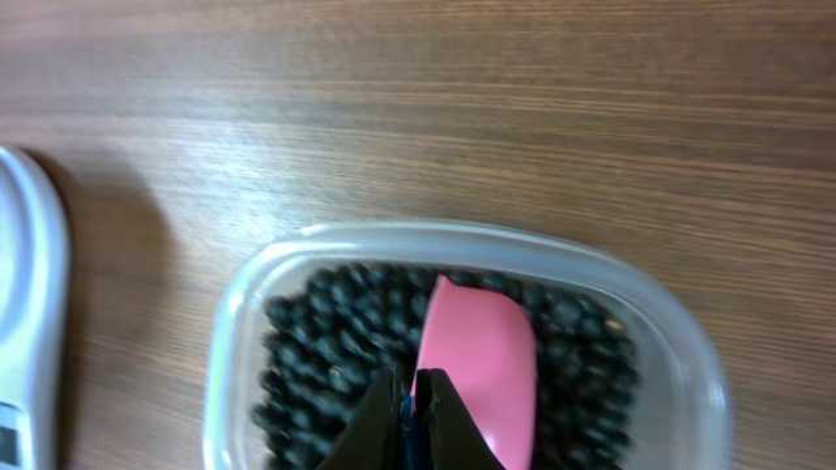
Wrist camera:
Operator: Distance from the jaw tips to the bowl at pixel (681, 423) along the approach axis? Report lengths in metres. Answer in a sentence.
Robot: The forward offset of the bowl at pixel (681, 423) from the gripper's fingertips along the approach axis is 0.053 m.
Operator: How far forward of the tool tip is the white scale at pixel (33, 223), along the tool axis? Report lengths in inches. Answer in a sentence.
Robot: The axial distance from the jaws to the white scale at pixel (33, 223) is 6.2 in.
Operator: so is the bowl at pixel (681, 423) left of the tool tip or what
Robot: no
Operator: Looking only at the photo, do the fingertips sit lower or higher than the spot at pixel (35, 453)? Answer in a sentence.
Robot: The fingertips are higher in the photo.
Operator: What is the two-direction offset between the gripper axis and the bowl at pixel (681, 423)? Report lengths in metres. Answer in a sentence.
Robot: Aligning the claw with the bowl at pixel (681, 423) in the gripper's own frame takes 0.110 m to the right and 0.071 m down.
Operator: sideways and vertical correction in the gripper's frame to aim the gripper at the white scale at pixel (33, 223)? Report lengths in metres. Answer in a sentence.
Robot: To line the gripper up with the white scale at pixel (33, 223) in its own frame, it should move 0.228 m to the left and 0.027 m down.
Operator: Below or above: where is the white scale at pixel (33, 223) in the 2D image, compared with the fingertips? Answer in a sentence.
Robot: In the 2D image, the white scale at pixel (33, 223) is above the fingertips.
